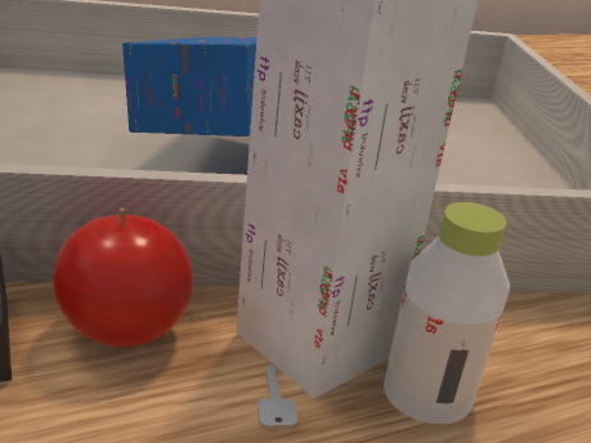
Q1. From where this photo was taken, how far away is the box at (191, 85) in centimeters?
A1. The photo places the box at (191, 85) at a depth of 50.5 cm.

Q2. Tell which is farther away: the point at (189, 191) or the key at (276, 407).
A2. Of the point at (189, 191) and the key at (276, 407), the one sitting further away is the point at (189, 191).

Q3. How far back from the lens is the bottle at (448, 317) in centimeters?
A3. Looking through the camera, the bottle at (448, 317) is about 35.5 cm away.

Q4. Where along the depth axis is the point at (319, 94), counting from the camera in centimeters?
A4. The distance between the lens and the point at (319, 94) is 33.2 cm.

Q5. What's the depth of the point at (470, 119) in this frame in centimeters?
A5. In this image, the depth of the point at (470, 119) is roughly 80.0 cm.

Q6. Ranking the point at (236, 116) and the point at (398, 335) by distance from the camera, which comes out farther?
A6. In terms of distance to the camera, between the point at (236, 116) and the point at (398, 335) the larger belongs to the point at (236, 116).

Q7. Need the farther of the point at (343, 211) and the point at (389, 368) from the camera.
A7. Of the two, the point at (343, 211) and the point at (389, 368), the farther is the point at (389, 368).

